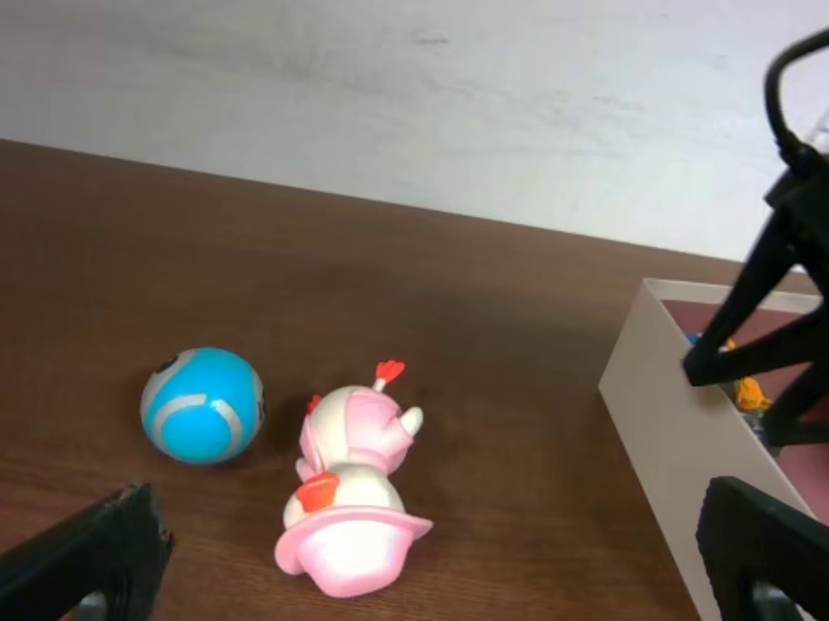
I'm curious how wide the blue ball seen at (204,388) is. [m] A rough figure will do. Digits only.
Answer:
0.05
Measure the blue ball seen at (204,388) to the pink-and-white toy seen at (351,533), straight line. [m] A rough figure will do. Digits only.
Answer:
0.10
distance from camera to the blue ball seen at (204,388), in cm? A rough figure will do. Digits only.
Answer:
27
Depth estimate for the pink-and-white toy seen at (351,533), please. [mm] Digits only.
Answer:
227
